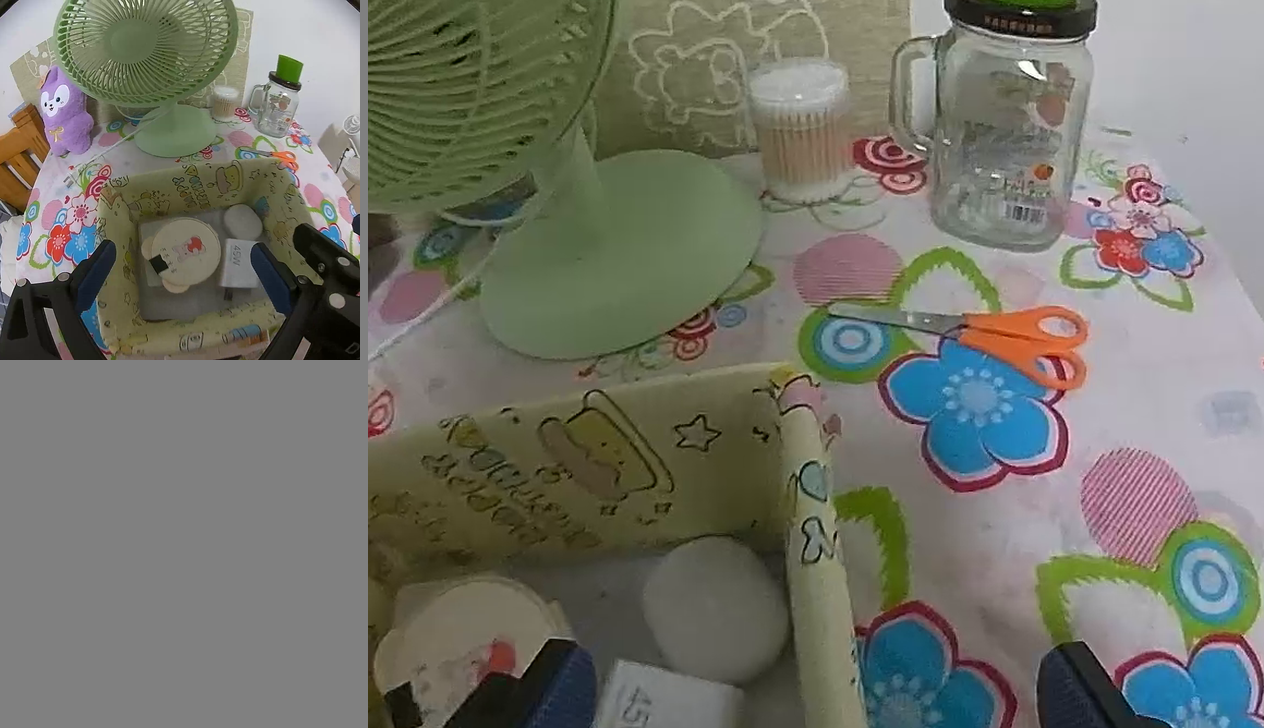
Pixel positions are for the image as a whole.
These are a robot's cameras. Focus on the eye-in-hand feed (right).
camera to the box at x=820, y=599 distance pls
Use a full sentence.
Along the camera's viewing axis, the box at x=820, y=599 is 140 mm out.
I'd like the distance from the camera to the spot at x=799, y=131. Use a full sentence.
From where the picture was taken, the spot at x=799, y=131 is about 359 mm away.
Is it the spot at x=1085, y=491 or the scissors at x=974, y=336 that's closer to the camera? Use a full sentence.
Weighing the spot at x=1085, y=491 against the scissors at x=974, y=336 for camera distance, the nearer is the spot at x=1085, y=491.
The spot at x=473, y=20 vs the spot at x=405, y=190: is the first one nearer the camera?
Yes
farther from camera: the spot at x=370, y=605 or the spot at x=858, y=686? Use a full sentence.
Depth comparison of the spot at x=370, y=605 and the spot at x=858, y=686: the farther is the spot at x=370, y=605.
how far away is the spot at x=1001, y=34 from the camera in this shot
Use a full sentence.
Looking through the camera, the spot at x=1001, y=34 is about 263 mm away.
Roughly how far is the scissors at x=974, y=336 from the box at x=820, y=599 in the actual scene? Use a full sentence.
The actual distance between the scissors at x=974, y=336 and the box at x=820, y=599 is close to 199 mm.
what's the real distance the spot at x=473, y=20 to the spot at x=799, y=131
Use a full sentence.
The estimated distance from the spot at x=799, y=131 to the spot at x=473, y=20 is 216 mm.
